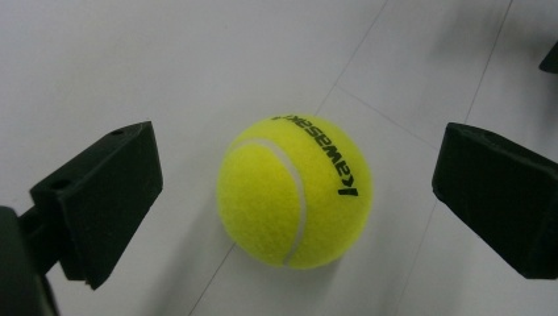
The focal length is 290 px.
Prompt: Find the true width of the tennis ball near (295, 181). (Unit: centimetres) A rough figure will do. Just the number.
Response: 6

